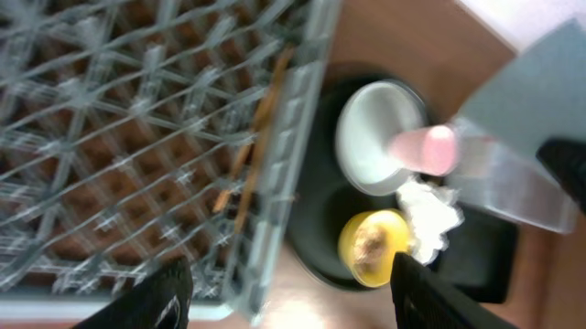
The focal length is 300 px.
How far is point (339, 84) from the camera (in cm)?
46.3
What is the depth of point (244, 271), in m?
0.355
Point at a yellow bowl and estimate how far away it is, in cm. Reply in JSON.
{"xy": [387, 218], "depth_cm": 48.5}
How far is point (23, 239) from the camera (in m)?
0.286
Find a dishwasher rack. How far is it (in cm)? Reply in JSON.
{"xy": [135, 77], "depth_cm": 32.5}
